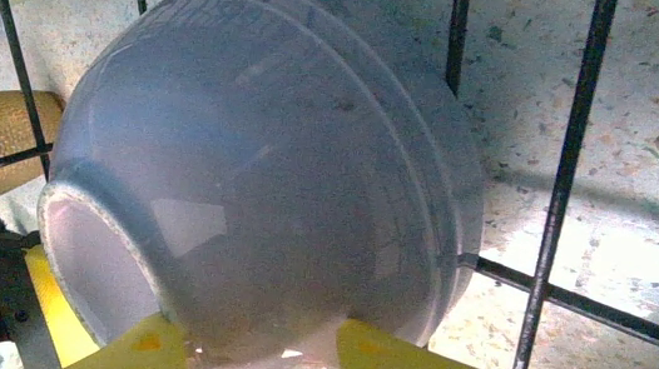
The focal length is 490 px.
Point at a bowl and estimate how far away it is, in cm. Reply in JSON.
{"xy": [264, 180], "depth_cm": 8.8}
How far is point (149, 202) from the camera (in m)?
0.090
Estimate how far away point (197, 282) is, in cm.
8.9
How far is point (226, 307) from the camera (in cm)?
9.0
